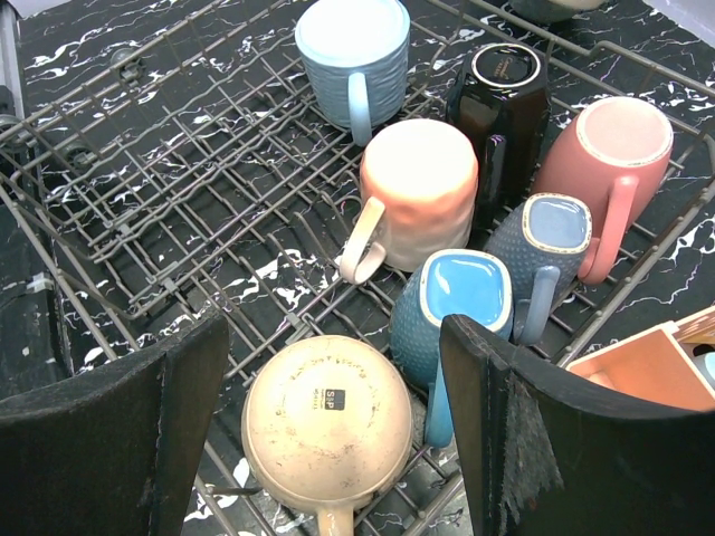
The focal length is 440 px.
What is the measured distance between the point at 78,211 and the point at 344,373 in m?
0.369

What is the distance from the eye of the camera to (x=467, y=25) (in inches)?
20.37

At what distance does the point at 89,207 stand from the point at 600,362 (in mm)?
469

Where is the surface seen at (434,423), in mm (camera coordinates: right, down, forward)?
(44, 88, 254)

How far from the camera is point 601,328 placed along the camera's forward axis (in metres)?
0.335

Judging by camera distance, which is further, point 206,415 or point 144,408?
point 206,415

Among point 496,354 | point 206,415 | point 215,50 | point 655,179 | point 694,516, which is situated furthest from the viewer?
point 215,50

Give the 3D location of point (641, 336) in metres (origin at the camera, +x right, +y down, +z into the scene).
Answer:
(0.158, 0.036, 0.242)

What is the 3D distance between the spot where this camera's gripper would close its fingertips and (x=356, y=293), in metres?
0.221

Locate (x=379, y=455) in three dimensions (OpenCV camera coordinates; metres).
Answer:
(0.011, 0.094, 0.226)

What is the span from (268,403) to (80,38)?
2.048 ft

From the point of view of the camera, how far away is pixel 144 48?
40.2 centimetres

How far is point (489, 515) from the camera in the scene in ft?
0.327

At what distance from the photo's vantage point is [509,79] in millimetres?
300

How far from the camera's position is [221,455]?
32.1 cm

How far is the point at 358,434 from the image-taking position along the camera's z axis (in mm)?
222

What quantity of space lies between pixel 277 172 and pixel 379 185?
0.169 metres

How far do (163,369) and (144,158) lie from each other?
0.443m

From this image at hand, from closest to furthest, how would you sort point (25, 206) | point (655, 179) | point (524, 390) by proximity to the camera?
1. point (524, 390)
2. point (655, 179)
3. point (25, 206)

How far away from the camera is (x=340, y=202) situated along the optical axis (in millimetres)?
413

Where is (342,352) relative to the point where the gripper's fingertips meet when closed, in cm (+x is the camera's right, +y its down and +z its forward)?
(-0.1, 2.8, 9.6)

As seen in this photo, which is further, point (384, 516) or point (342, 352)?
point (384, 516)

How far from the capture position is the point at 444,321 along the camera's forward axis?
0.143 metres

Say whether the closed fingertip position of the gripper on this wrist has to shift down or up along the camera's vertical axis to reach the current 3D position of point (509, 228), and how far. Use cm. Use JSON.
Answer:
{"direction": "up", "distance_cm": 4.6}

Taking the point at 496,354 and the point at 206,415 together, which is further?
the point at 206,415

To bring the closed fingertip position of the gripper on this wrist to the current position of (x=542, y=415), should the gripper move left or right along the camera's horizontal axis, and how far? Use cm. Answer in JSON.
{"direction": "right", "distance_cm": 3.9}

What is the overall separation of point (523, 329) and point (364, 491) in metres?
0.146
